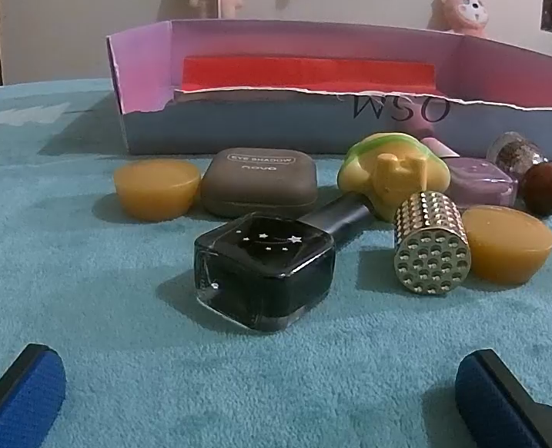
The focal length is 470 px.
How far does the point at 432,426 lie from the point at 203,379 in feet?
0.19

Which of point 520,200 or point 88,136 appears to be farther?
point 88,136

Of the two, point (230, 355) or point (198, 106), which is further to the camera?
point (198, 106)

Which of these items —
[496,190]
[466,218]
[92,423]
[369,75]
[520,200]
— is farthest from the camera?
[369,75]

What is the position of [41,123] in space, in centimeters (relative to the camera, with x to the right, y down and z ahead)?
(-18.1, -7.8, 33.1)

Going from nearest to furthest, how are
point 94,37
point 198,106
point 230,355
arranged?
point 230,355, point 198,106, point 94,37

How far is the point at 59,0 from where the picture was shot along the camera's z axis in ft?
3.88

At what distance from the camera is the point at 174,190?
0.18 metres

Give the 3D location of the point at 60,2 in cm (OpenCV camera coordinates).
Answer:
(-62.8, -65.2, 118.5)

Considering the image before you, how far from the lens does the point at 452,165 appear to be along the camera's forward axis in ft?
0.69

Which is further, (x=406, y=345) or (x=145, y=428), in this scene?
(x=406, y=345)

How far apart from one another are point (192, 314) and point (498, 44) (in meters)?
0.39

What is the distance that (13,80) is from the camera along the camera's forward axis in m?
1.27

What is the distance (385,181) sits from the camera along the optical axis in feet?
0.59

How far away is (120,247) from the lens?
0.17 metres

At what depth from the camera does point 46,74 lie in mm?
1277

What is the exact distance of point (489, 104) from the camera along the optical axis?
25.3 cm

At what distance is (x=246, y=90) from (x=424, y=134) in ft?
0.35

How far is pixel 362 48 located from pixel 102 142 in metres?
0.28

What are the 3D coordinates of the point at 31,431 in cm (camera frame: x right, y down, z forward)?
(-5.2, 4.5, 8.5)

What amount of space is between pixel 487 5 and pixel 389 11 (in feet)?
1.12

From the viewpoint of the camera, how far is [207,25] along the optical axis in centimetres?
42.6
